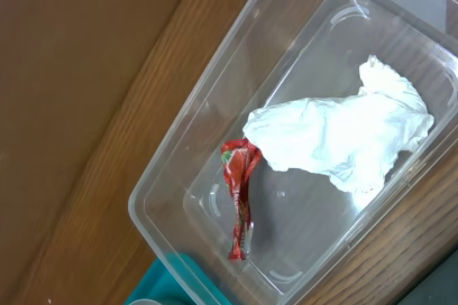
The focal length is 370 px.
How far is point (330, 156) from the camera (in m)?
0.348
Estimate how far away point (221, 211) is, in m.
0.438
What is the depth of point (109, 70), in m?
0.469
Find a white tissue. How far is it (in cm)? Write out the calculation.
Location: (339, 138)
Edge pixels: (277, 170), (422, 103)
Size in the image = sqrt((422 - 277)^2 + (170 - 103)^2) = 160 px
Real size: about 15.4 cm
Distance from the camera = focal length * real size / size in the image = 370 * 15.4 / 160 = 35.6 cm
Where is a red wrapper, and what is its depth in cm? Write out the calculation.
Location: (241, 155)
Edge pixels: (241, 139), (241, 259)
Size in the image = 259 - 139 = 120 px
Real size: about 13.1 cm
Distance from the camera = focal length * real size / size in the image = 370 * 13.1 / 120 = 40.4 cm
